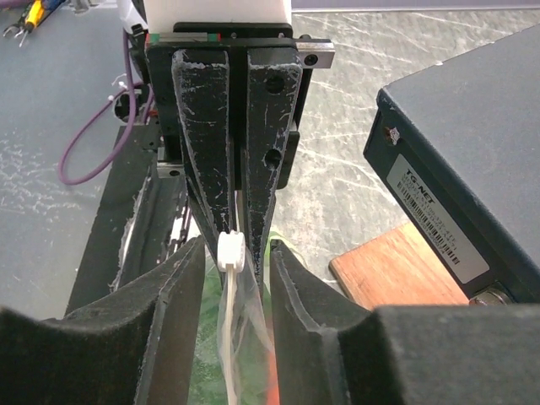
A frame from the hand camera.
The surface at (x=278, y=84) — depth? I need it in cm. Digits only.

14.4

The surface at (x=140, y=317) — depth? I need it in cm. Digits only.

6.9

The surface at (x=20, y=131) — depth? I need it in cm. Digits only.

55.1

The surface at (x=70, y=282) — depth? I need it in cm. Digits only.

42.6

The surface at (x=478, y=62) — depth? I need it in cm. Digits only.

13.6

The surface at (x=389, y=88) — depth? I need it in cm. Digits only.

13.3

